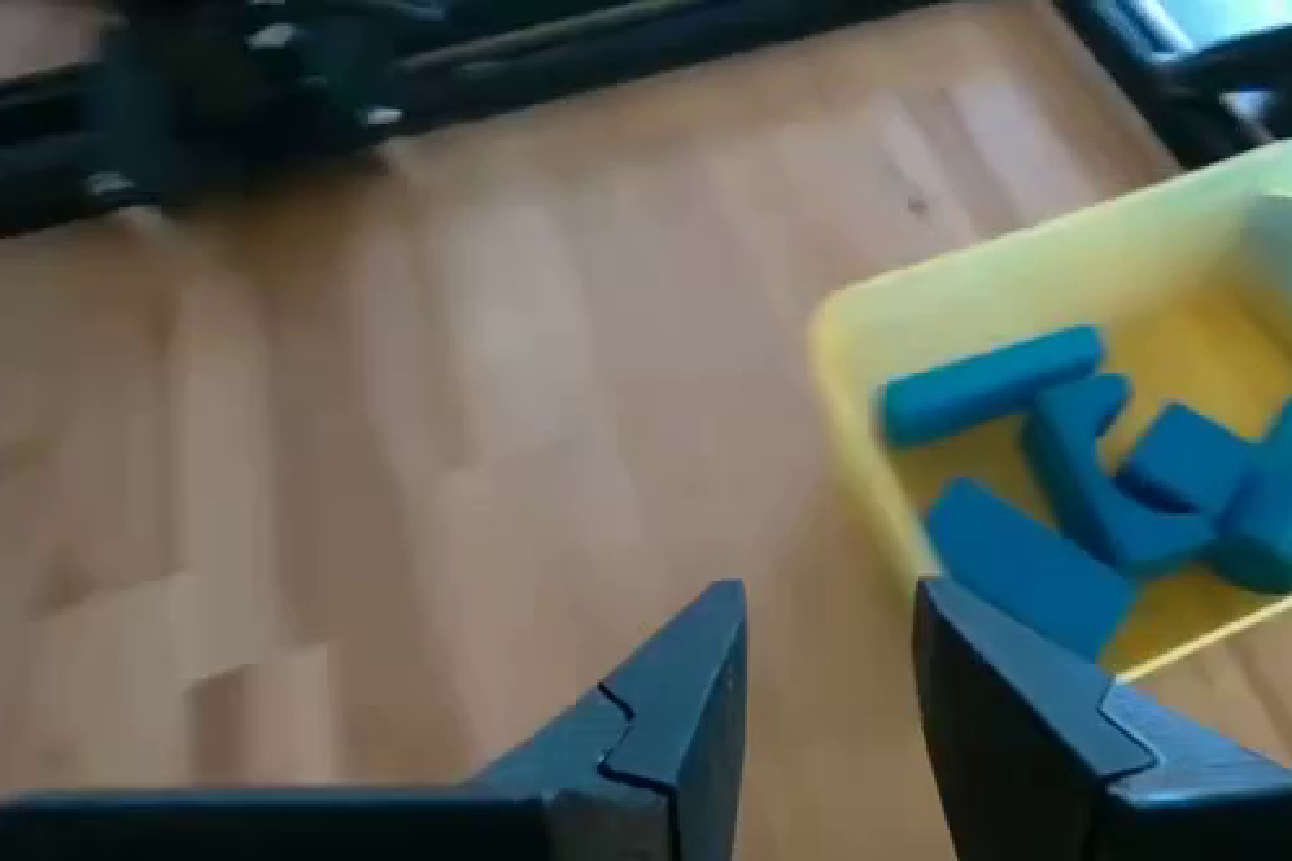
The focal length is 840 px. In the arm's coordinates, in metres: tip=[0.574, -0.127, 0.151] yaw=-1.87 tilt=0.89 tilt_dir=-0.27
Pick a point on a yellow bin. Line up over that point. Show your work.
Yellow bin: pixel (1215, 356)
Where the gripper would land: (813, 803)
Offset right in the image: about 0.153 m
Offset up in the image: about 0.155 m
Image right, in the arm's axes = (cos(yaw), sin(yaw)) = (cos(-1.87), sin(-1.87)) = (-0.295, -0.956)
Image up, in the arm's axes = (-sin(yaw), cos(yaw)) = (0.956, -0.295)
Move = offset right * image right + offset up * image up = 0.153 * (-0.295, -0.956) + 0.155 * (0.956, -0.295) = (0.103, -0.192) m
New position = tip + move = (0.574, -0.127) + (0.103, -0.192) = (0.677, -0.319) m
Length of the move = sqrt(0.103^2 + (-0.192)^2) = 0.218 m
Already lined up (within 0.02 m)? 0.218 >= 0.02, so no
